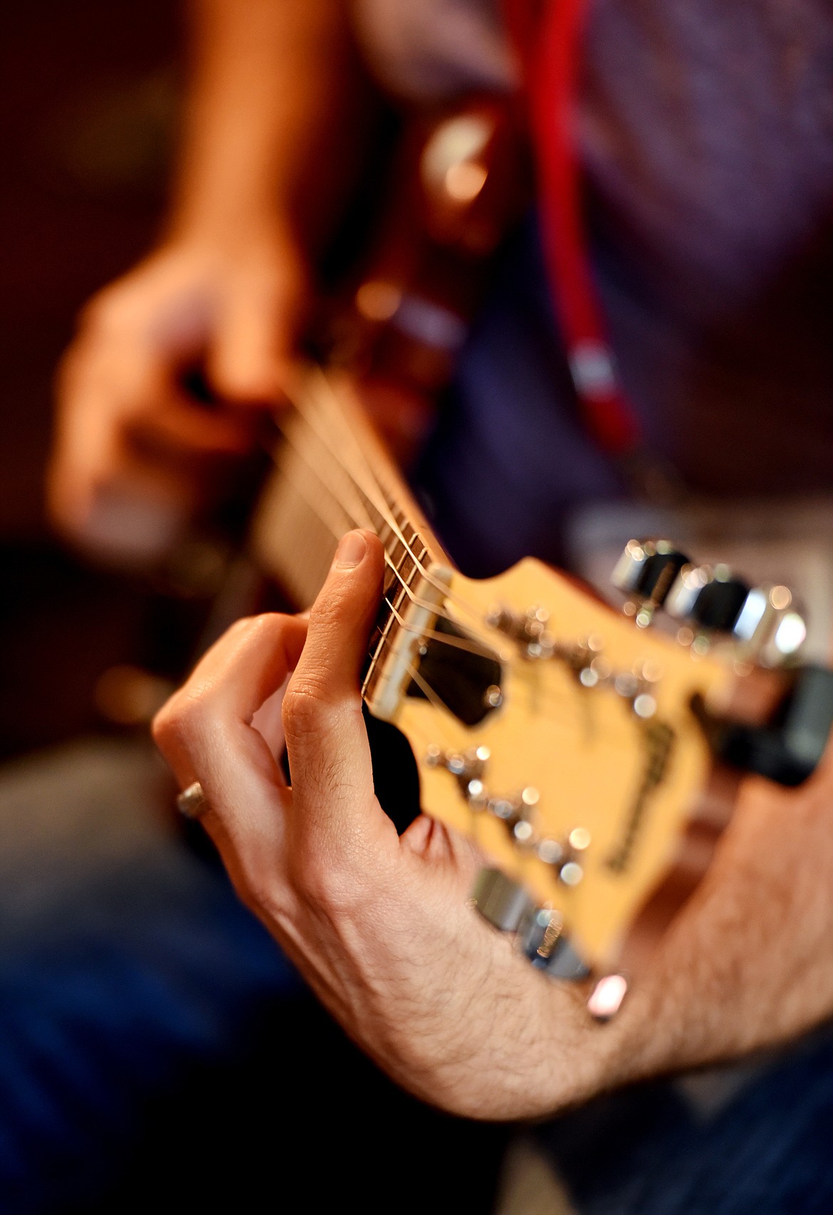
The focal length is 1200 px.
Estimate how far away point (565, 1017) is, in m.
0.408
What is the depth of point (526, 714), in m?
0.403
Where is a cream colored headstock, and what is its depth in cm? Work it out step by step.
Position in the image: (571, 752)
Edges: (520, 562), (614, 963)
Apparent span = √((614 − 520)² + (963 − 562)²) = 412 px
Real span ≈ 14.0 cm
Distance = focal length × real span ÷ apparent span = 1200 × 14.0 ÷ 412 = 40.8 cm
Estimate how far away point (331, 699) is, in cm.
37.2
